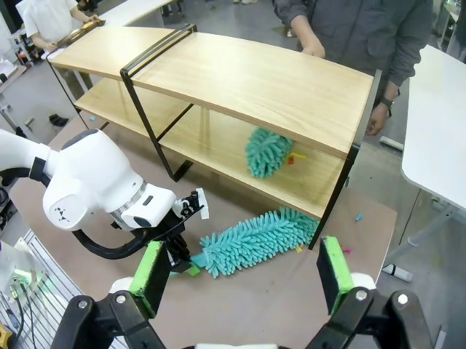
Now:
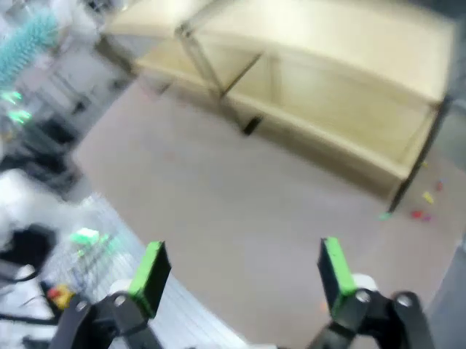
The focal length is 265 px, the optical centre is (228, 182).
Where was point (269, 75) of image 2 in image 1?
[198, 124]
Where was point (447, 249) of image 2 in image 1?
hidden
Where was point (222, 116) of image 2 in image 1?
[153, 160]
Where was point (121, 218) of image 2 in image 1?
[56, 257]
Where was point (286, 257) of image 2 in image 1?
[216, 292]
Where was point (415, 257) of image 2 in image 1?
hidden
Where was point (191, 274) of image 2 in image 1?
hidden
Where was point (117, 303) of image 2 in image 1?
on the gripper
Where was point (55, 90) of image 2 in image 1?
out of view
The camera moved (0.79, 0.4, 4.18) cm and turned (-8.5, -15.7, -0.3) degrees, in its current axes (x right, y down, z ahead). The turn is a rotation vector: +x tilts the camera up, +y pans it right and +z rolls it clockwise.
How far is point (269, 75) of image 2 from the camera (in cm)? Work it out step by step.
In image 1: (198, 124)
Lens distortion: too large to triangulate
Depth by eye ≈ 50.8 cm
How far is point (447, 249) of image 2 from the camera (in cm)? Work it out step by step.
In image 1: hidden, so can't triangulate
Depth by eye ≈ 36.5 cm
